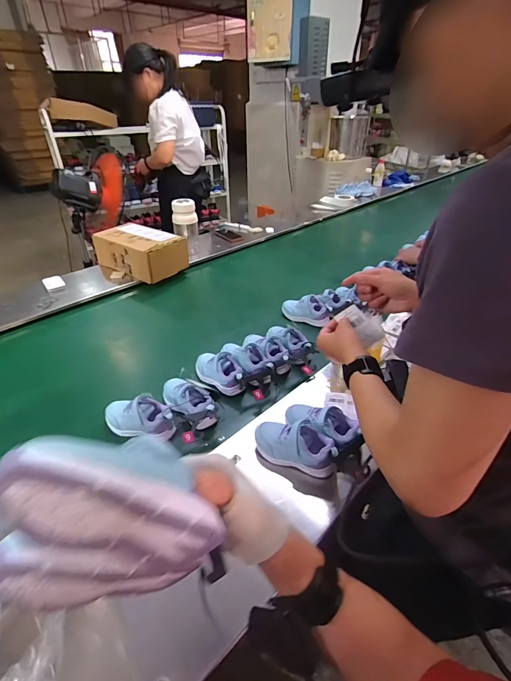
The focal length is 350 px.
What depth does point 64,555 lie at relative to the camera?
0.726 ft

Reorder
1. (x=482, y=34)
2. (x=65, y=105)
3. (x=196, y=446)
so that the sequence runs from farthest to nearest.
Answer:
(x=65, y=105) > (x=196, y=446) > (x=482, y=34)

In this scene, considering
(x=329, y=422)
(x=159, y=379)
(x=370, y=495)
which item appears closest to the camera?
(x=370, y=495)

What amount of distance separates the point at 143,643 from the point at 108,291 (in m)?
1.01

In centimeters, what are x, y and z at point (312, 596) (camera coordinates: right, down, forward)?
(5.3, 24.0, 32.4)

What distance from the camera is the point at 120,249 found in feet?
3.94

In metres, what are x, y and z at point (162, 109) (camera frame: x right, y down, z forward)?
(-0.438, -1.084, 1.625)

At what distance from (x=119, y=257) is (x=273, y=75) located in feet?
6.45

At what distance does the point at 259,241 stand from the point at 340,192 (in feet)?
2.31

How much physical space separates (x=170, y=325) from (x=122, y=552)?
85.9 centimetres

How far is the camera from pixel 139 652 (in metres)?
0.48

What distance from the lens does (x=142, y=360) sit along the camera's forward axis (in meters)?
1.02

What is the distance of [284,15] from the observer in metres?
2.04

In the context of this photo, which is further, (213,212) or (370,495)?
(213,212)

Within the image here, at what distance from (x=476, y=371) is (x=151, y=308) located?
3.370 ft

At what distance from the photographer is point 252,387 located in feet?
2.64

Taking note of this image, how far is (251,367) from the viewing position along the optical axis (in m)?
0.80

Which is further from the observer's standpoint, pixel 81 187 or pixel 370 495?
pixel 81 187

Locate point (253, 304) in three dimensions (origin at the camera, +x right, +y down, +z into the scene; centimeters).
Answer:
(-0.5, -12.1, 117.1)

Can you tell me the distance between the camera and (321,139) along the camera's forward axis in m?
2.19

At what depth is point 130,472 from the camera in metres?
0.22

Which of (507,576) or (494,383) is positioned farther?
(507,576)

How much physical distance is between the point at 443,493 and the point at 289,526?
0.473 feet
